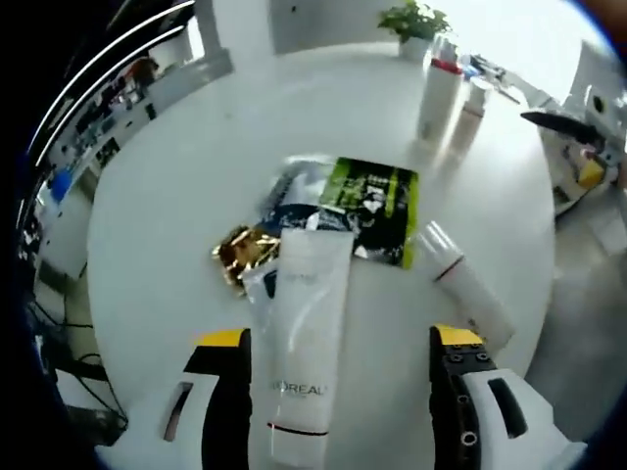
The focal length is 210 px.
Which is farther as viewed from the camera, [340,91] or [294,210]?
[340,91]

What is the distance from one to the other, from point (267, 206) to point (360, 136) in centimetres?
16.1

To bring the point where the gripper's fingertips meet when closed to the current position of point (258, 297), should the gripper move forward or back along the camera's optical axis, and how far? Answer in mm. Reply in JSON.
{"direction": "forward", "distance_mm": 35}

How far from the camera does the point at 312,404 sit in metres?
0.097

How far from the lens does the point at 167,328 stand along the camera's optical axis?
0.466 feet

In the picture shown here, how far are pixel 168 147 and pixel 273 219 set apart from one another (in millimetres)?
371

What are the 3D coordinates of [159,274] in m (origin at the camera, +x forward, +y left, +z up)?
(0.170, 0.196, -0.038)

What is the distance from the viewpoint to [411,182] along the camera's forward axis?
0.213 m

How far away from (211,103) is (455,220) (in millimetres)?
631

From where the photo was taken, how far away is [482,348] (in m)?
0.075

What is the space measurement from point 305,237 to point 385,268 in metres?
0.071

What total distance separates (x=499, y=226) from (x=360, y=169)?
0.177m

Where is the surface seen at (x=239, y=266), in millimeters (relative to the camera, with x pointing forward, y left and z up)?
(170, 83, -23)

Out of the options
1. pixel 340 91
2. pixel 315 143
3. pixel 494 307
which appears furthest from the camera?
pixel 340 91

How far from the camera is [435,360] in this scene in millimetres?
85

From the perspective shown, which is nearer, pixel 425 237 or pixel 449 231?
pixel 425 237

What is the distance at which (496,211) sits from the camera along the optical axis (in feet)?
0.634

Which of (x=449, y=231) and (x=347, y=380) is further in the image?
(x=449, y=231)

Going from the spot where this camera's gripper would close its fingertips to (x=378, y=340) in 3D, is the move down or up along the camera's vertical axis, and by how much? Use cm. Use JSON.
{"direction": "down", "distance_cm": 2.3}

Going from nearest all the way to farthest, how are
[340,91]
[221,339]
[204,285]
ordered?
1. [221,339]
2. [204,285]
3. [340,91]

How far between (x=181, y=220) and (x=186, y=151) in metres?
0.183

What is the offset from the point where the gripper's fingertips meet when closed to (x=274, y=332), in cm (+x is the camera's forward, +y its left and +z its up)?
(0.5, 3.8, -1.2)

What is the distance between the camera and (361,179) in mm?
214

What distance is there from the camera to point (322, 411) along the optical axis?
9.7 centimetres

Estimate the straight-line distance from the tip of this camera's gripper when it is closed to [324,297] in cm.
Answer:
2.0

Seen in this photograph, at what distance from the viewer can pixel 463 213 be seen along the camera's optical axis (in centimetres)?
19.2

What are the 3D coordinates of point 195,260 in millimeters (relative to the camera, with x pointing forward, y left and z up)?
(177, 141, -20)
